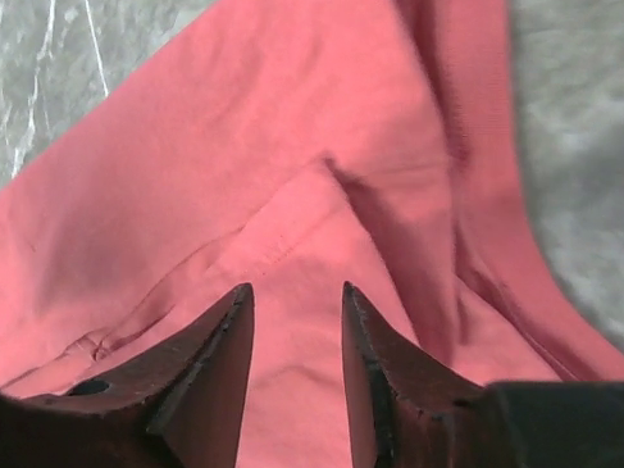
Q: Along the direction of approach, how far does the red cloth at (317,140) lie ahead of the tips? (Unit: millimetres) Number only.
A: 61
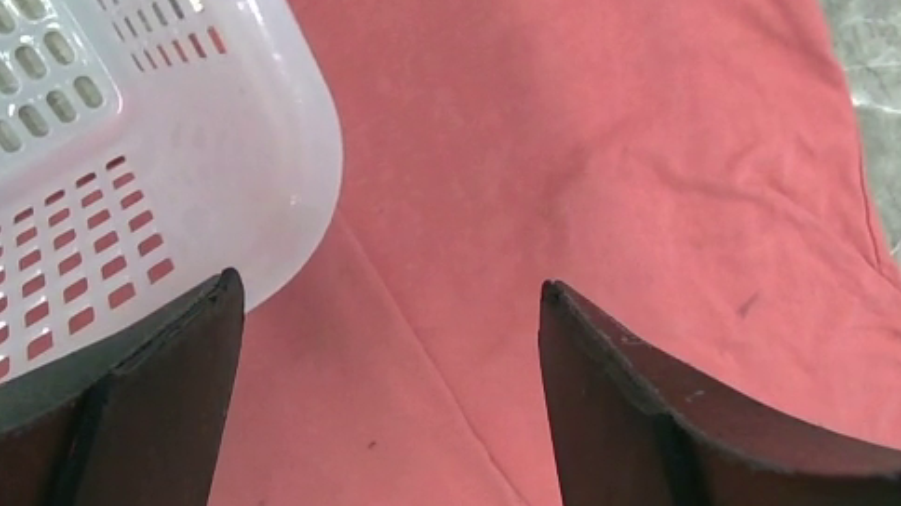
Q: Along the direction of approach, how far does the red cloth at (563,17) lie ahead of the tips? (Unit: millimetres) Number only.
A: 172
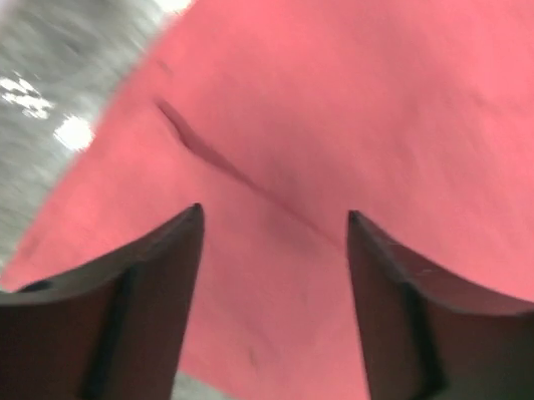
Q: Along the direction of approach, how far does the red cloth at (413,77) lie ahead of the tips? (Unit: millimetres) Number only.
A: 119
